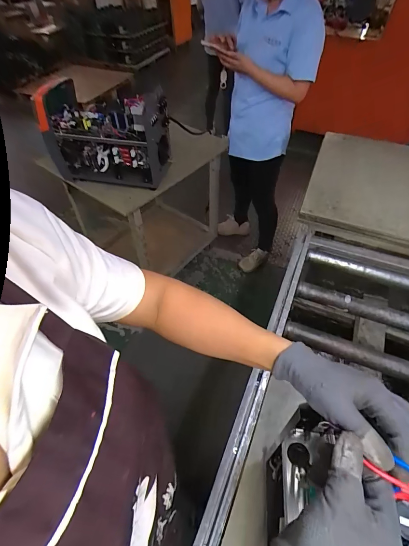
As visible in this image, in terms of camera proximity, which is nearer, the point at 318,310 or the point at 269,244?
the point at 318,310

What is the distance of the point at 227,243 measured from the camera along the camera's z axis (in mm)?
2108

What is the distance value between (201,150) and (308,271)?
0.72 metres

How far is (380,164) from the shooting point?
1.12 meters

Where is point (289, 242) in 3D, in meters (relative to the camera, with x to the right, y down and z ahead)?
(0.601, -0.213, 2.155)

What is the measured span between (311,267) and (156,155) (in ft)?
2.41

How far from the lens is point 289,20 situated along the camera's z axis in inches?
40.00

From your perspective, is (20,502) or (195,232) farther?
(195,232)

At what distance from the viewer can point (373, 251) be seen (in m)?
1.03

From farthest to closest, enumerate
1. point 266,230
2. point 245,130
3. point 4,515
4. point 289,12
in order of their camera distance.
1. point 266,230
2. point 245,130
3. point 289,12
4. point 4,515

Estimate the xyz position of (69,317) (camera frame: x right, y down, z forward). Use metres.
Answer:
(-0.120, 0.039, 0.271)

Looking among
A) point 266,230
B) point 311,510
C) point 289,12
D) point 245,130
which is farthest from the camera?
point 266,230

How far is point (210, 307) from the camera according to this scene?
391 millimetres

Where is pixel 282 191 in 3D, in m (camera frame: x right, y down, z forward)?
(0.639, -0.667, 2.506)

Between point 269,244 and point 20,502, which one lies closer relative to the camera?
point 20,502

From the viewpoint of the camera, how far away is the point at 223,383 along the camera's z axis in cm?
149.1

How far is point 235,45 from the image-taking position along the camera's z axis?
1184 mm

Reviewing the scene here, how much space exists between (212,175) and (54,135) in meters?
0.84

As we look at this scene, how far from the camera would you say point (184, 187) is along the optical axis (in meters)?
1.71

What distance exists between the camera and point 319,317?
121.6cm

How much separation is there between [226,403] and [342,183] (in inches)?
41.79

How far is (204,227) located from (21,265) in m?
1.89

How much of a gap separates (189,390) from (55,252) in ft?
4.67
